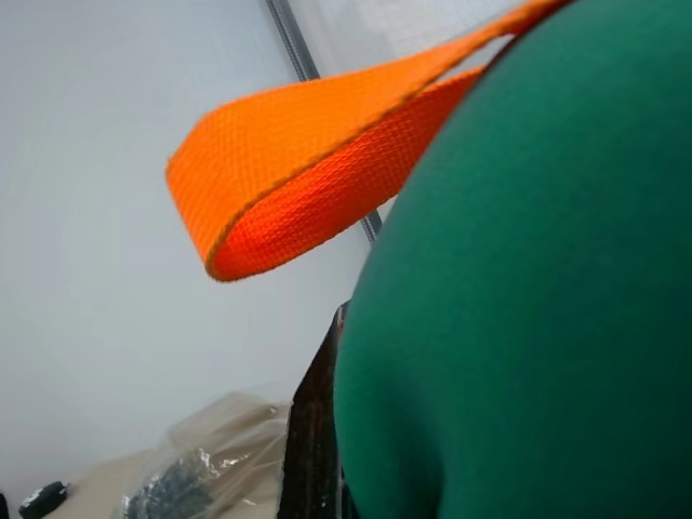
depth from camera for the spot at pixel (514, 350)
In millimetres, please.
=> 53 millimetres
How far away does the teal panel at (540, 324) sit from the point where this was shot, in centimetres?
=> 5.3 centimetres
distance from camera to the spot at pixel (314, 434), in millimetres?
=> 66 millimetres
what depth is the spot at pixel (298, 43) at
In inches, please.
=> 31.6 inches
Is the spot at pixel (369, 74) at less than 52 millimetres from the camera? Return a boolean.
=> false
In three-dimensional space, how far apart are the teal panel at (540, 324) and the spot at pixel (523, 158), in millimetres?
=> 21 millimetres
